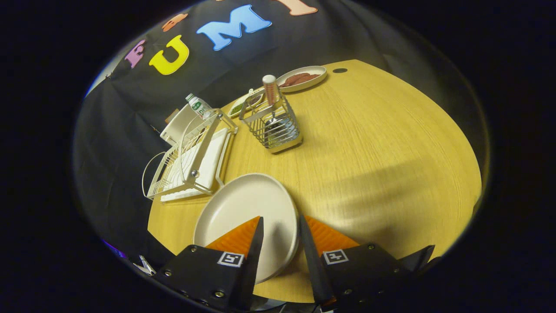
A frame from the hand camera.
Length of the straight line joining point (317, 201) and the round cream plate located at (243, 213)? -> Close to 11.8 cm.
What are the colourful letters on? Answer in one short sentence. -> The colourful letters are on the dark backdrop.
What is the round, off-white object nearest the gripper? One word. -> Plate
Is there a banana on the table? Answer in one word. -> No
